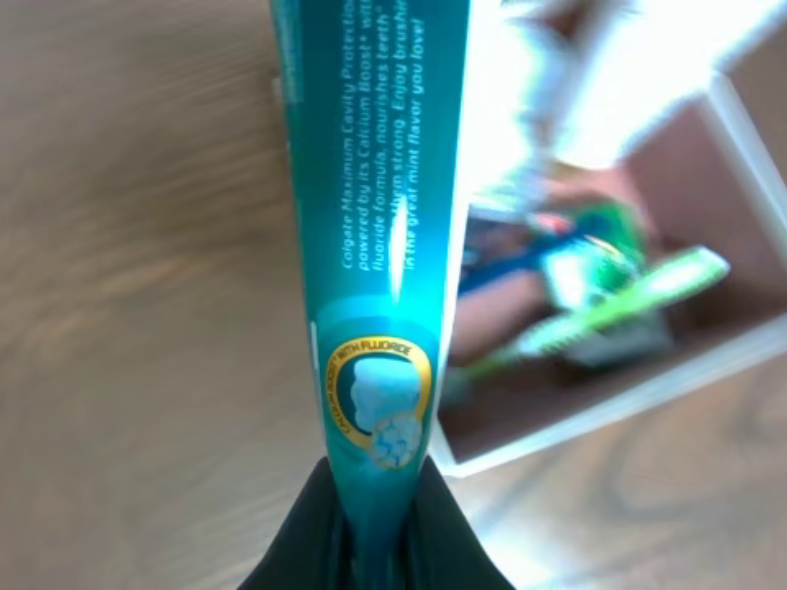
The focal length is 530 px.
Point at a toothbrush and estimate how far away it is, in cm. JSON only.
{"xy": [696, 269], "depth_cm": 28.0}
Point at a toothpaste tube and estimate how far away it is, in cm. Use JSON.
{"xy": [379, 310], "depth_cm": 6.2}
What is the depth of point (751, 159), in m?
0.24
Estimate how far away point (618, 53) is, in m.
0.23
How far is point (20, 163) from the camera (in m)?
0.32
